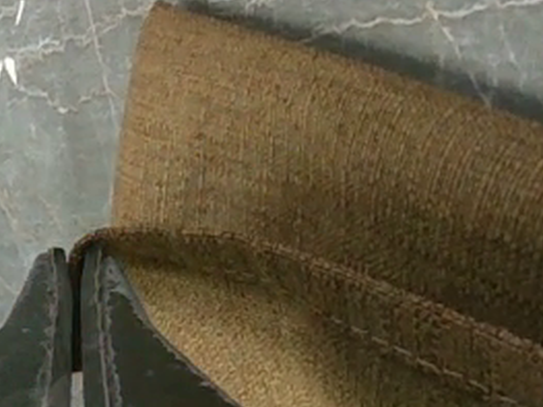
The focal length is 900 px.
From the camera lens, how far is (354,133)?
0.152 metres

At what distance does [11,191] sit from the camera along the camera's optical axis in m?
0.253

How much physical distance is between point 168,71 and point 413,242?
63mm

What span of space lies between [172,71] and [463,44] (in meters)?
0.060

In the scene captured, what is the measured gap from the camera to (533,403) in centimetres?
13.5

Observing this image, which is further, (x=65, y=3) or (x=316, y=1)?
(x=65, y=3)

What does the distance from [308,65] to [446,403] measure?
6.0 cm

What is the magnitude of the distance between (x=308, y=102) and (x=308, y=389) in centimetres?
5.0

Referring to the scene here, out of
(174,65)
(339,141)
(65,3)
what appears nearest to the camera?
(339,141)

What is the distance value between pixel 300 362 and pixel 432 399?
0.025 metres

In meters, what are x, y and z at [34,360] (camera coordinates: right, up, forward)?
(-0.026, -0.017, 0.094)

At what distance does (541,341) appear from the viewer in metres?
0.135

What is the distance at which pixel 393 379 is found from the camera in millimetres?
150

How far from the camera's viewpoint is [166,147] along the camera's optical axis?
0.183 metres

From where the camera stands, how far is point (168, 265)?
0.532 feet

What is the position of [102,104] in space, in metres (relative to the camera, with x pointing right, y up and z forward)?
(-0.041, 0.024, 0.215)

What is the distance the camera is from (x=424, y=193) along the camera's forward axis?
0.144 m

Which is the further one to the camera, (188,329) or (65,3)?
(65,3)

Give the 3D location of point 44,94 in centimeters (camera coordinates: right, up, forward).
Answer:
(-6.0, 2.9, 23.1)

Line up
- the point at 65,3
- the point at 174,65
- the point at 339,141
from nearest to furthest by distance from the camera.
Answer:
the point at 339,141 → the point at 174,65 → the point at 65,3

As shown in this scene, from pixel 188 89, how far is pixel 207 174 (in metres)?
0.017

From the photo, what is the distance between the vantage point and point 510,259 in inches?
5.36
